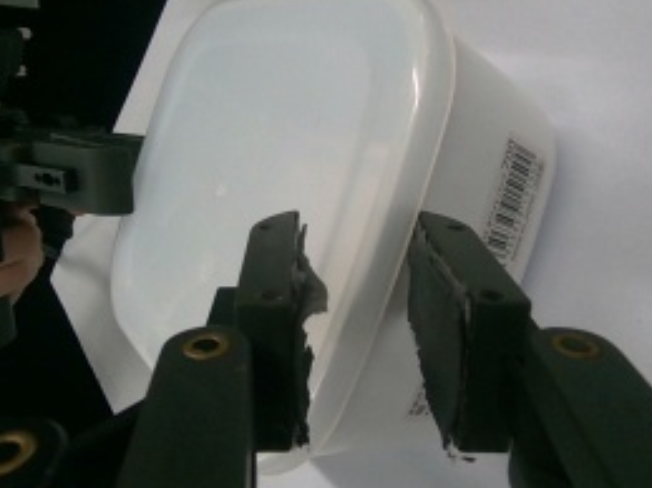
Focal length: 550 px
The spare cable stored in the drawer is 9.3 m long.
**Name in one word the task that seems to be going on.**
Grasping

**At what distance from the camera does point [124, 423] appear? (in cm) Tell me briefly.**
6.6 cm, roughly.

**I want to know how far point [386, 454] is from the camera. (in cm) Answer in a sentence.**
It's about 16.8 cm away.

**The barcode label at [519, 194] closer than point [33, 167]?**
Yes.

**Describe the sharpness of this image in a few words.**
Slightly soft and grainy

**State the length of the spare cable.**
9.3 m

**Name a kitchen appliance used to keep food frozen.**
A freezer

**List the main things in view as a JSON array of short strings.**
["plastic container with lid", "barcode", "black gripper jaws", "another dark gripper", "part of a hand", "white surface"]

